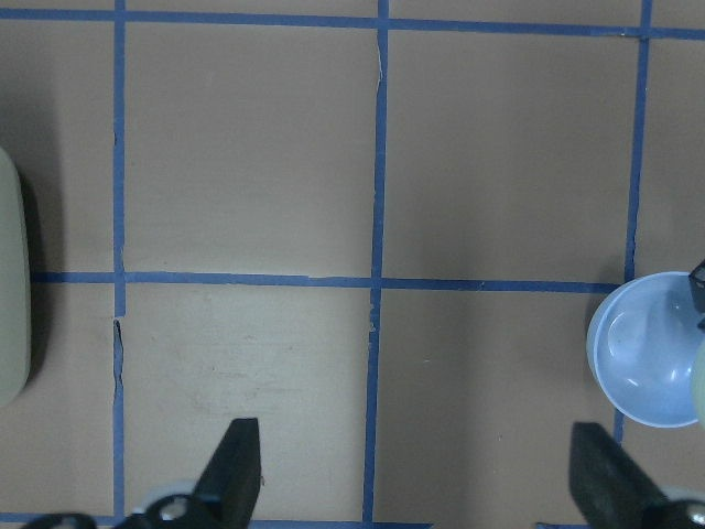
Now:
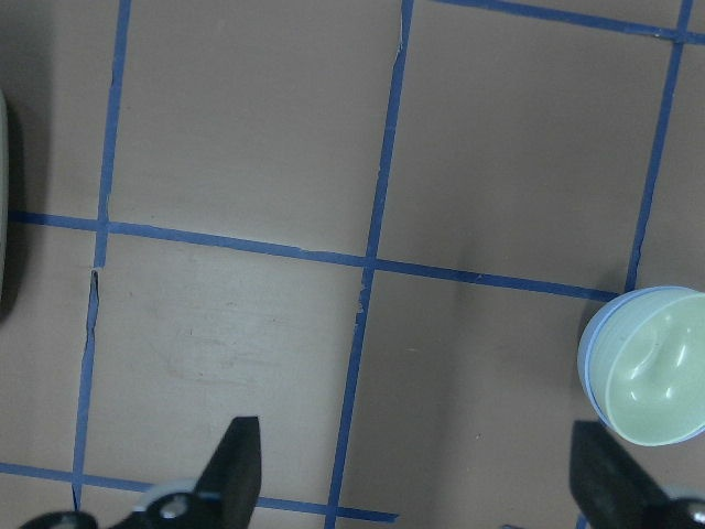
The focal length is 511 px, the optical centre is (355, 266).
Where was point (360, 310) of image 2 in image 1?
[372, 328]
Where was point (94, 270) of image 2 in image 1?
[115, 320]
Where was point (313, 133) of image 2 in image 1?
[308, 167]
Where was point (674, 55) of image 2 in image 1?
[642, 51]
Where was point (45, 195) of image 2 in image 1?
[63, 255]
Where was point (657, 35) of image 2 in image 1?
[622, 34]
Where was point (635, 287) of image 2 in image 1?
[634, 276]
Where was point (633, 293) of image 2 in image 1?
[632, 283]
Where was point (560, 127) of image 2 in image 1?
[541, 132]
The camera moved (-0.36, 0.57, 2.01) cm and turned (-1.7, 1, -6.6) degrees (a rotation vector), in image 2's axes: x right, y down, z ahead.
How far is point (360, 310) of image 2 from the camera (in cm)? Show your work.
Same point in image 1: (372, 328)
Lens distortion: small
Corrected for the turn = (372, 328) rotated by (1.7, -1, 6.6) degrees = (357, 314)
Parallax in y = 314 - 310 = 4 px, too small to triangulate
Estimated depth ~ 47.3 cm
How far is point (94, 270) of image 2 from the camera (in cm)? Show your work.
Same point in image 1: (115, 320)
Lens distortion: small
Corrected for the turn = (115, 320) rotated by (1.7, -1, 6.6) degrees = (101, 277)
Parallax in x = 101 - 94 = 7 px, too small to triangulate
Estimated depth ~ 46.6 cm
